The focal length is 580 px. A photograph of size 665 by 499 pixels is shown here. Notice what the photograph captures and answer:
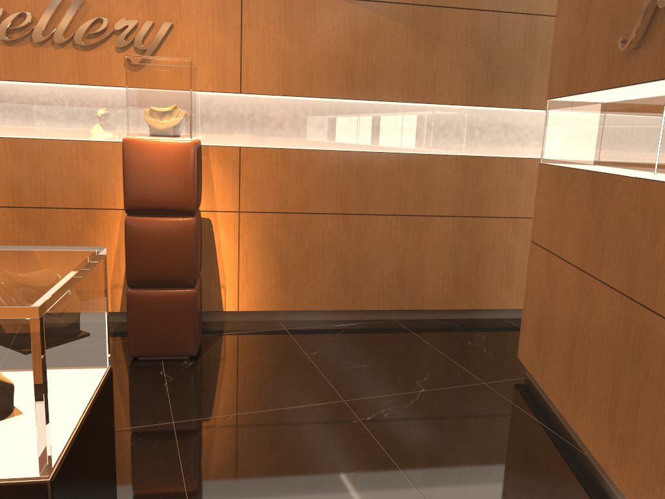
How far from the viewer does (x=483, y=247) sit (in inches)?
197

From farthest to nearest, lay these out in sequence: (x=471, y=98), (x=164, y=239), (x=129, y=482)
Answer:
(x=471, y=98)
(x=164, y=239)
(x=129, y=482)

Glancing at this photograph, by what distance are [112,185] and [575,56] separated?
3.33 m

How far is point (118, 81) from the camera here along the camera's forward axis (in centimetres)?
428

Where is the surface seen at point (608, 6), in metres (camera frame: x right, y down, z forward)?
(1.37, -1.20, 2.86)

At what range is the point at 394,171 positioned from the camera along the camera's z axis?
4.75m

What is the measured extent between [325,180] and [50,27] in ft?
7.50

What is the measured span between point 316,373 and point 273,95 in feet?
7.04

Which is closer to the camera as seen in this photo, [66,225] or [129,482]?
[129,482]

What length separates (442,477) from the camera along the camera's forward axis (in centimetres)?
274

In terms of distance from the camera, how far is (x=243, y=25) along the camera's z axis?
14.2ft

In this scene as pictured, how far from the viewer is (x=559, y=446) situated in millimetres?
3066

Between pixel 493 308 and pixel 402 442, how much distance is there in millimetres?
2409

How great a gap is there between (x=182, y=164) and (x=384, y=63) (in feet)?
6.15

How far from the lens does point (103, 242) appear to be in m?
4.49

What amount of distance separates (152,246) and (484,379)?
7.78ft

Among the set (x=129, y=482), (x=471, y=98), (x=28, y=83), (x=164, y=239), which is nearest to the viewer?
(x=129, y=482)

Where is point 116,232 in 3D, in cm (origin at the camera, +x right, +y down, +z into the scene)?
(-168, -13, 449)

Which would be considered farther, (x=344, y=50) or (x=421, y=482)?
(x=344, y=50)

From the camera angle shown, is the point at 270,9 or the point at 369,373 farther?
the point at 270,9

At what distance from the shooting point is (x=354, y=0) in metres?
4.43

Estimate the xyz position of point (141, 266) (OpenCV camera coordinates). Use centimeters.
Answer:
(-125, 11, 377)

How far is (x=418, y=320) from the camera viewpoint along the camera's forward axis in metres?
5.07
